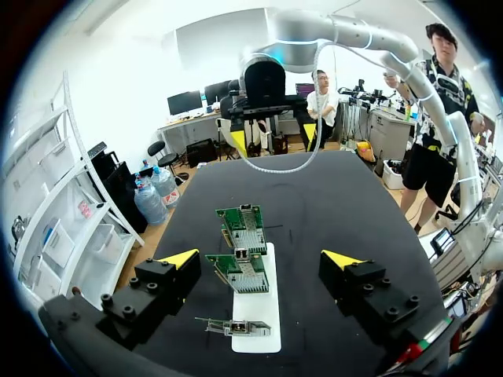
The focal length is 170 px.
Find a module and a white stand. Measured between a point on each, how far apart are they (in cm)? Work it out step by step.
Module: at (241, 223), depth ≈ 24.9 cm
White stand: at (252, 306), depth ≈ 24.0 cm
Offset across the image ≈ 15.5 cm
Depth offset = 24.9 - 24.0 = 0.9 cm
Distance = √(offset across the image² + depth offset²) = √(15.5² + 0.9²) = 15.5 cm
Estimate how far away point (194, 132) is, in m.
2.836
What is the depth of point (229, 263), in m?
0.183
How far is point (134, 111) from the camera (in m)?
1.611
